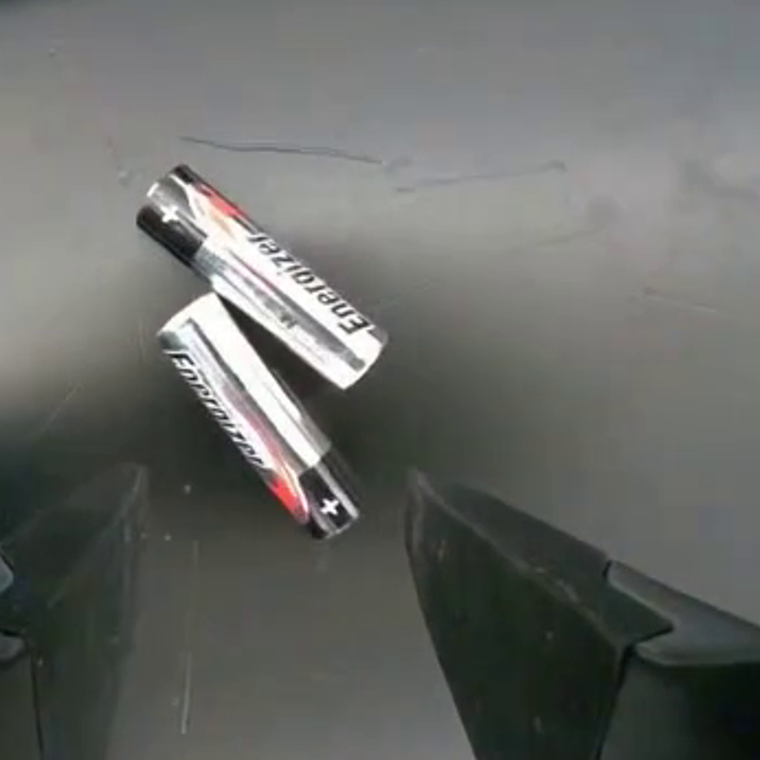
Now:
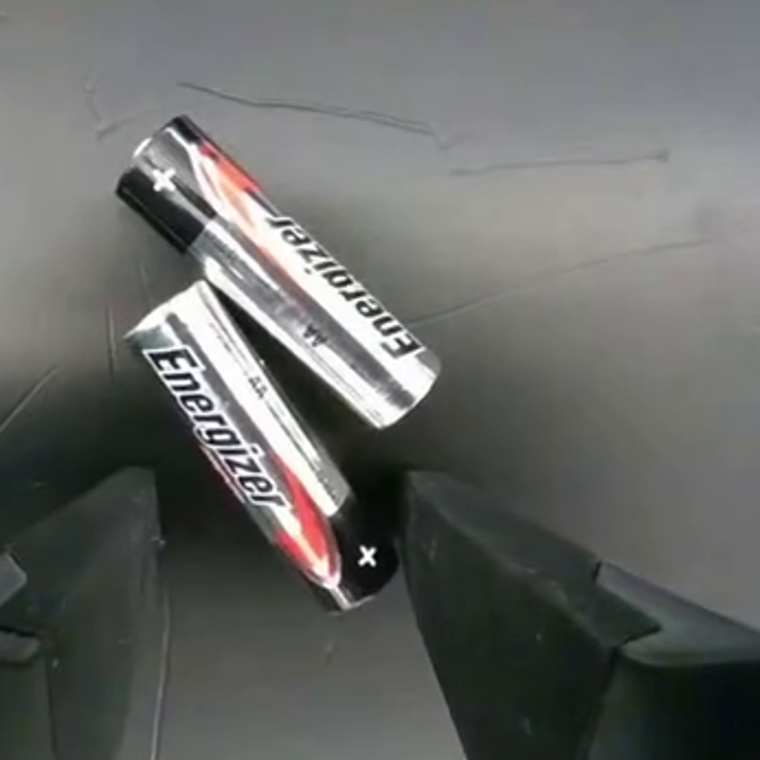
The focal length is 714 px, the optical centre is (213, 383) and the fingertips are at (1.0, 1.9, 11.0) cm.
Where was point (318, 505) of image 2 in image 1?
[302, 459]
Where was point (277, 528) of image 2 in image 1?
[269, 480]
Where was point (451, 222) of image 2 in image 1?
[397, 231]
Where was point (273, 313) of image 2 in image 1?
[260, 308]
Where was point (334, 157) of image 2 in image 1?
[302, 190]
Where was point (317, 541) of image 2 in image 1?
[301, 488]
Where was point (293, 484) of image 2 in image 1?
[276, 441]
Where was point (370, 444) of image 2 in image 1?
[345, 408]
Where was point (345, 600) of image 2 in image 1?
[329, 527]
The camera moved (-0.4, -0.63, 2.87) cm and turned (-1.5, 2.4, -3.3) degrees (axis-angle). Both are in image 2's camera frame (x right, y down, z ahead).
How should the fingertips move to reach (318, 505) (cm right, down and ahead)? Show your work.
In image 1: (302, 459)
Lens distortion: small
Corrected for the turn = (302, 459) rotated by (1.5, -2.4, 3.3) degrees = (268, 444)
Disparity in y = 444 - 505 = -61 px
Pixels from centre = 444 - 383 = 61 px
Depth = (focal length × move down - pixels from centre × move ahead) / disparity = (714 × (-0.63) - 61 × 2.87) / (-61) = (-449.82 - 175.07) / (-61) = -624.89 / (-61) = 10.2 cm
Right of the camera = (x - centre x) × depth / focal length = (318 - 213) × 10.2 / 714 = 1.5 cm
Down from the camera = (y - centre y) × depth / focal length = (505 - 383) × 10.2 / 714 = 1.7 cm
From the fingertips = (right, down, depth) - fingertips = (1.5, 1.7, 10.2) - (1.0, 1.9, 11.0) = (0.5, -0.2, -0.8) cm
If I closed now, would that point be between the fingertips? yes
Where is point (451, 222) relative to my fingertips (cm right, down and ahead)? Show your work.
In image 1: (397, 231)
Lens distortion: small
Corrected for the turn = (397, 231) rotated by (1.5, -2.4, 3.3) degrees = (375, 223)
Disparity in x = 375 - 451 = -76 px
Pixels from centre = 375 - 213 = 162 px
Depth = (focal length × move right - pixels from centre × move ahead) / disparity = (714 × (-0.4) - 162 × 2.87) / (-76) = (-285.6 - 464.94) / (-76) = -750.54 / (-76) = 9.9 cm
Right of the camera = (x - centre x) × depth / focal length = (451 - 213) × 9.9 / 714 = 3.3 cm
Down from the camera = (y - centre y) × depth / focal length = (222 - 383) × 9.9 / 714 = -2.2 cm
From the fingertips = (right, down, depth) - fingertips = (3.3, -2.2, 9.9) - (1.0, 1.9, 11.0) = (2.3, -4.1, -1.1) cm
If I closed now, would that point be between the fingertips? no
